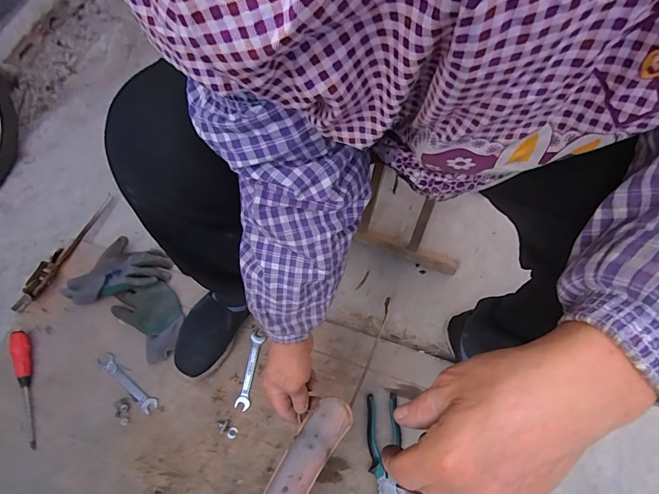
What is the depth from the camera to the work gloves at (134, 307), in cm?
76.9
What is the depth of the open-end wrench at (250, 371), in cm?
70.5
